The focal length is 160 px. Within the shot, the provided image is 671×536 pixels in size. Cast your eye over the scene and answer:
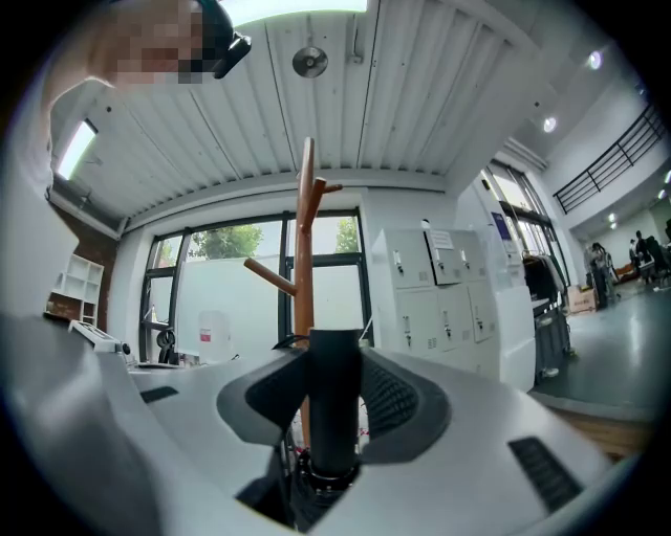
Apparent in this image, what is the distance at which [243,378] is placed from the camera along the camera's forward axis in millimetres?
66

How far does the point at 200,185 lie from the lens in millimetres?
1596

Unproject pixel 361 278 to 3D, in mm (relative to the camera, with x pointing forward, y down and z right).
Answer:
(1719, 118, 266)

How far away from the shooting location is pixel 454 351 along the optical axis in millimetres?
859

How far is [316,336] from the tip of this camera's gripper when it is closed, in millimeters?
16

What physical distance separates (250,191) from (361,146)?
1.37 metres

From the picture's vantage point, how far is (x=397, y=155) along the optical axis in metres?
1.55

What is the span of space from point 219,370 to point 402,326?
100.6 centimetres

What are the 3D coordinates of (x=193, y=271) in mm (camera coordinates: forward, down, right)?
(1724, 45, -1963)

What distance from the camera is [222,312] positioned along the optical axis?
109.8 centimetres

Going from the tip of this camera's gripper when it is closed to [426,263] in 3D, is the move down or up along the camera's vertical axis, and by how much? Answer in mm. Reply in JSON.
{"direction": "up", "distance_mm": 89}

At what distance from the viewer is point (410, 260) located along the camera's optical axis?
1030mm

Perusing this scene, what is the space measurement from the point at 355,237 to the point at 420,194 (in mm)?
1051

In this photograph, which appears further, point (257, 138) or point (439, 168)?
point (439, 168)

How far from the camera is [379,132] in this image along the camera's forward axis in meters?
1.28

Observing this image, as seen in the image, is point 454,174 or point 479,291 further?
point 454,174

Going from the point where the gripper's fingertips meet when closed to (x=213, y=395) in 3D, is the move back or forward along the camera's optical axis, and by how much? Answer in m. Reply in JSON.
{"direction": "back", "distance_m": 0.054}

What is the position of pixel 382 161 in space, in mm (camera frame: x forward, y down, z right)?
(1654, -1287, 543)

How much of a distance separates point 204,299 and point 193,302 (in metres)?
0.21

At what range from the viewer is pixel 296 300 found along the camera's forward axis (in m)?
0.24

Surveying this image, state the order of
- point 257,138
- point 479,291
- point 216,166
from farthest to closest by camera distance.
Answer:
point 216,166
point 257,138
point 479,291

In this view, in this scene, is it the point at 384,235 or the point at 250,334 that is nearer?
the point at 384,235

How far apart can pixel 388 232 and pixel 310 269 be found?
3.150 ft

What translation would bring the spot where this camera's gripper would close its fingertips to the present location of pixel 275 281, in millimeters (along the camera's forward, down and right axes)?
(128, -33, -88)

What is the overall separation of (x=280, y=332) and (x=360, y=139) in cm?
217.2

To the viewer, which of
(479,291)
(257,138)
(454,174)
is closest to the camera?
(479,291)

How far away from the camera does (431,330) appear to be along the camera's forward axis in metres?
0.90
